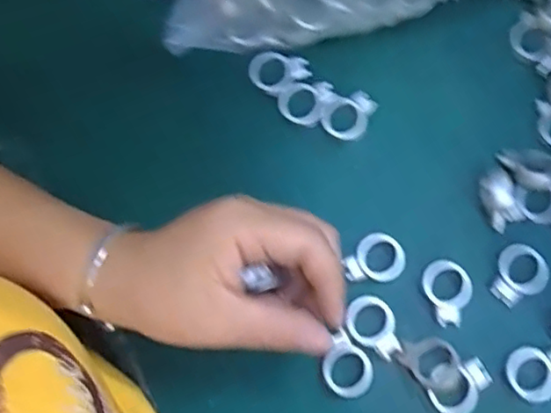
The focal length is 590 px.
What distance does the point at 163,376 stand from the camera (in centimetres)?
35.4

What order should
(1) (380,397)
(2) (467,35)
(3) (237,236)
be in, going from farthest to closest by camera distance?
(2) (467,35), (1) (380,397), (3) (237,236)

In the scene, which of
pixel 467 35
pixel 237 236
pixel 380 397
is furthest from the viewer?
pixel 467 35

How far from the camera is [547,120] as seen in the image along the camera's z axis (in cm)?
33.4

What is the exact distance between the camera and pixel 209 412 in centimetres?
34.1

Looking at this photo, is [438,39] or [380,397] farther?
[438,39]

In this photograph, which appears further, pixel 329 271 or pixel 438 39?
pixel 438 39

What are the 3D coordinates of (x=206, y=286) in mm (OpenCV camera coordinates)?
(-29, 35, 270)

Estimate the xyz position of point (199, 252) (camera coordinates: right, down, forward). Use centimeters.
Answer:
(-3.3, 2.0, 27.1)

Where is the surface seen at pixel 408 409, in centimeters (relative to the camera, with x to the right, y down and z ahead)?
(7.2, 10.9, 31.7)

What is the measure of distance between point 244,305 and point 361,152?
13.0cm

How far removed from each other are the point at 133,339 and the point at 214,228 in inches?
4.81

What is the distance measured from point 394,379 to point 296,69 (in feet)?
0.627

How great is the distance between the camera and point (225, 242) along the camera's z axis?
0.873ft

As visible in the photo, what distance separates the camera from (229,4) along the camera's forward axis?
0.354 m

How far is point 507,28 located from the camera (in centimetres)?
34.9

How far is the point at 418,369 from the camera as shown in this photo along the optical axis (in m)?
0.318

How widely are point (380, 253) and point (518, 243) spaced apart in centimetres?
8.0

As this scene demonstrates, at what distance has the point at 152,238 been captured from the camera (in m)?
0.290

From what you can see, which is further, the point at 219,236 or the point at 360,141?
the point at 360,141

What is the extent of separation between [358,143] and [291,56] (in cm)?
7.1

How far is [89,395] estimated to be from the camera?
267mm

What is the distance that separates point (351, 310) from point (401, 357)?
37mm
